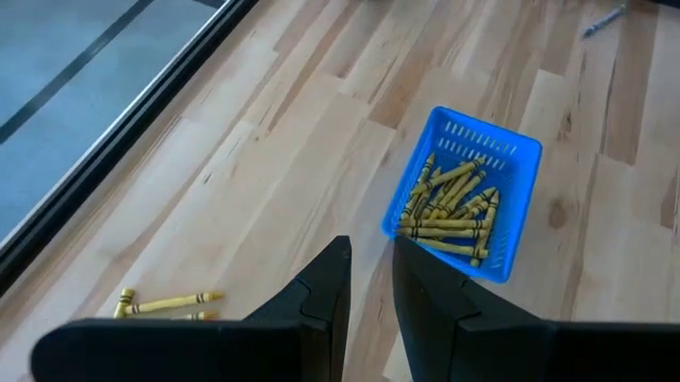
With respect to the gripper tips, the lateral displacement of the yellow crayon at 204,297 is 6 inches to the left.
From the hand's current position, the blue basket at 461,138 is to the right.
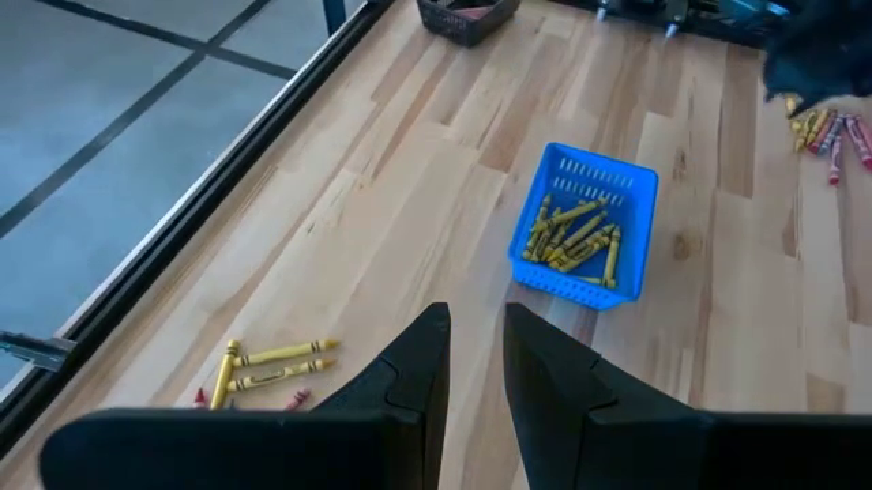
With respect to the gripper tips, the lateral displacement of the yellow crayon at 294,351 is 5 inches to the left.
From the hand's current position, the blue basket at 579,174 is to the right.
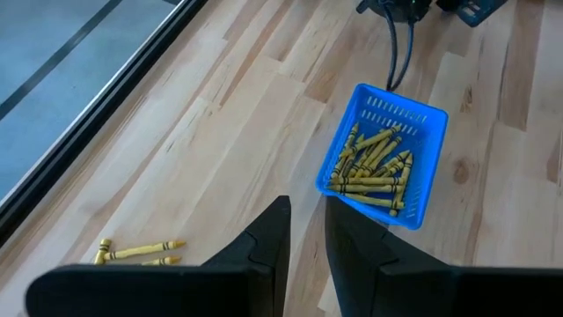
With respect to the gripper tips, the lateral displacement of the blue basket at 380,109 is 5 inches to the right.
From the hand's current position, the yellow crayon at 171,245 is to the left.
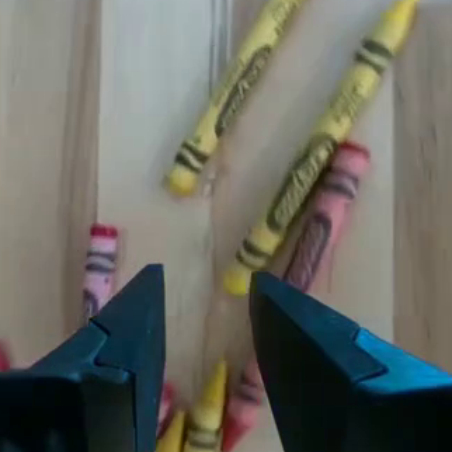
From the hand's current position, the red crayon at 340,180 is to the right.
